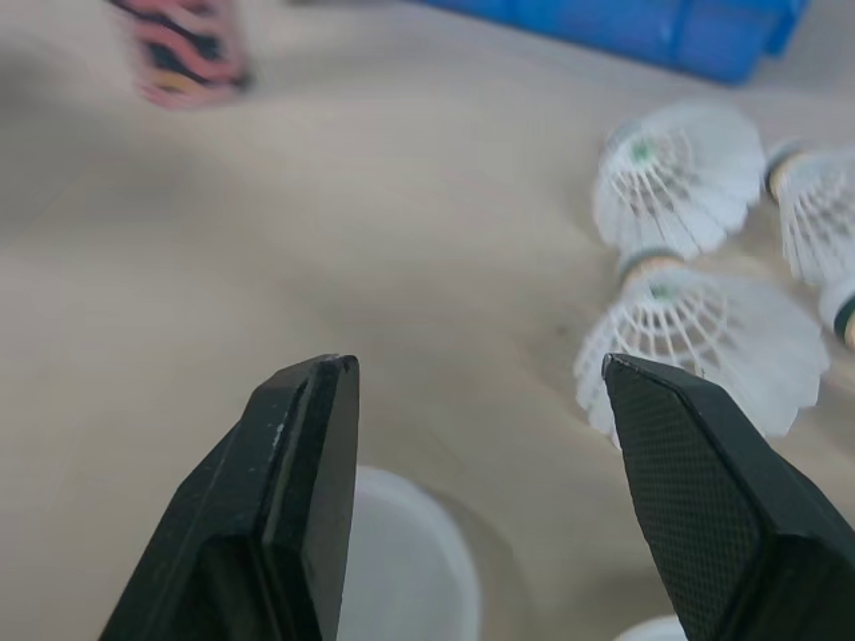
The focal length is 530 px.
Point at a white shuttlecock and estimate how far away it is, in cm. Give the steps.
Location: (681, 167)
Edges: (600, 172), (762, 186)
Apparent size = √((762 − 600)² + (186 − 172)²) = 163 px
Actual size ≈ 6.4 cm
Distance = focal length × actual size / apparent size = 530 × 6.4 / 163 = 20.8 cm
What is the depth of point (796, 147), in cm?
23.3
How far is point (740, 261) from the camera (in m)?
0.215
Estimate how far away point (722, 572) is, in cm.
6.4
